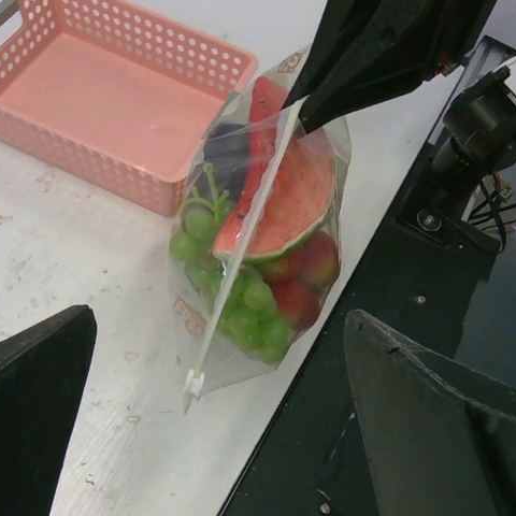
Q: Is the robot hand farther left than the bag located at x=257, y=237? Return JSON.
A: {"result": true}
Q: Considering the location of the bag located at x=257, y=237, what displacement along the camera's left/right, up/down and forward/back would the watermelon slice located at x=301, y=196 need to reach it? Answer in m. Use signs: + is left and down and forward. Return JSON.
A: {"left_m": 0.028, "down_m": 0.026, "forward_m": -0.020}
